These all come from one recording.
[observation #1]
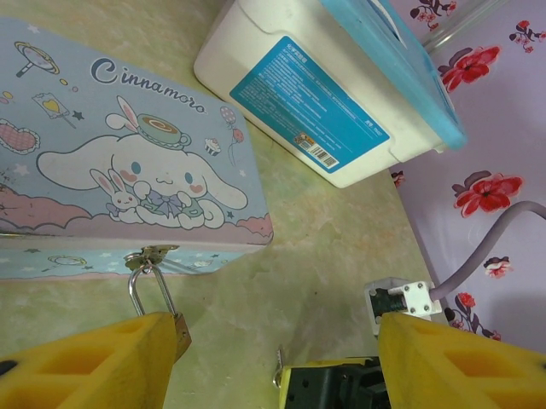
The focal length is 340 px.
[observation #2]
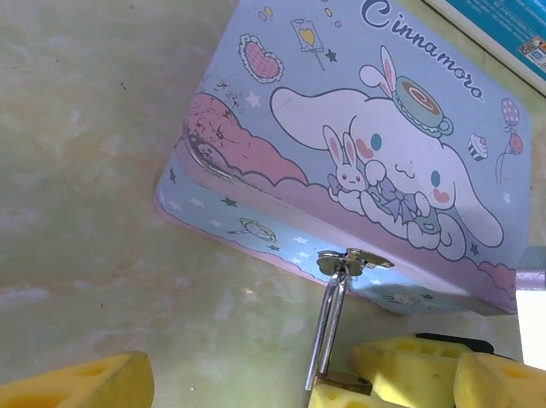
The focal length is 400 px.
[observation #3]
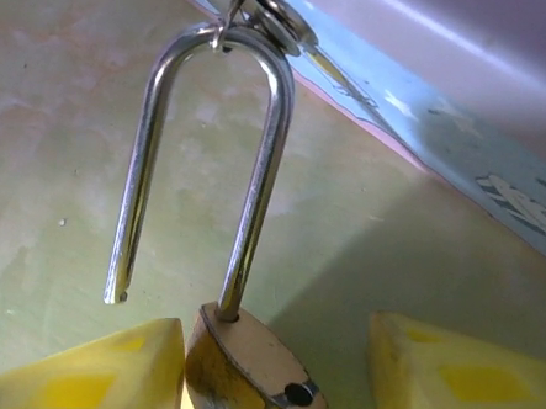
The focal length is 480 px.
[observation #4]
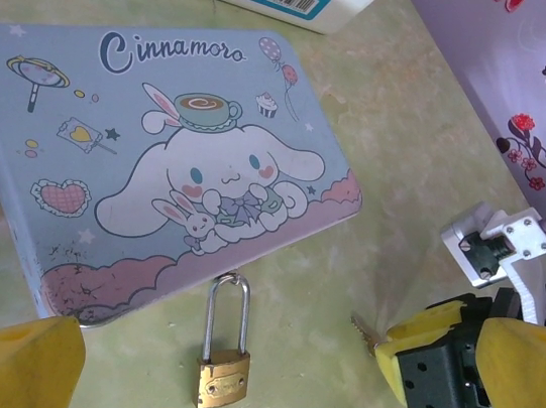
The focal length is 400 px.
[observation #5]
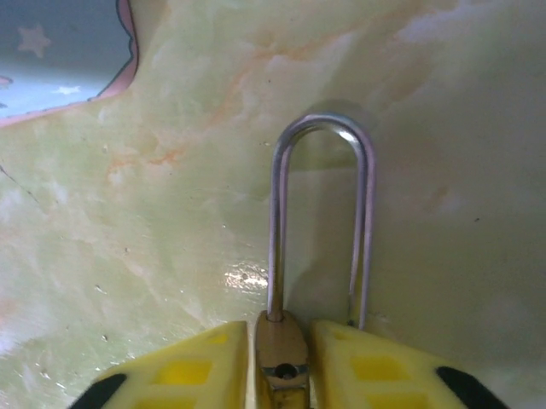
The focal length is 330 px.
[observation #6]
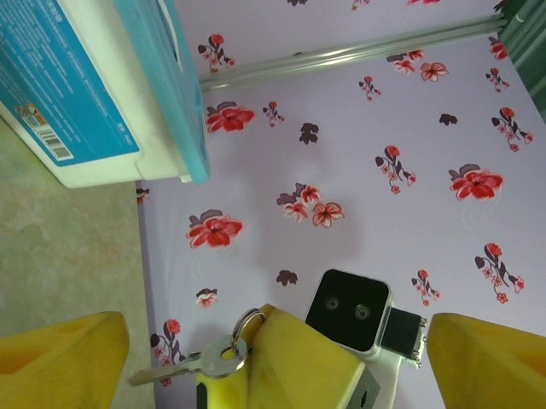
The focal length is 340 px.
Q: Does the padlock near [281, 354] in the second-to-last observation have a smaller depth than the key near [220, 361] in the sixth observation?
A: Yes.
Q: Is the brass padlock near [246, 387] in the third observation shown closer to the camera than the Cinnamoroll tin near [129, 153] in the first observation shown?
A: Yes.
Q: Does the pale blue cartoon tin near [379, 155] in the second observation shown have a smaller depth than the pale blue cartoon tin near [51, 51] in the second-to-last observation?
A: No.
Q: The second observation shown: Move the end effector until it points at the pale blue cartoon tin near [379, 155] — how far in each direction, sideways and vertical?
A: 1.2 inches to the right / 0.7 inches up.
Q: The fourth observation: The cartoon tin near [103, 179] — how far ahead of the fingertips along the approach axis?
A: ~2.8 inches.
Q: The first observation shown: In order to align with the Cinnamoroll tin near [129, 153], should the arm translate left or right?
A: Left.
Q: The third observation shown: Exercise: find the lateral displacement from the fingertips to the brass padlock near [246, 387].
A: 0.2 inches to the left.
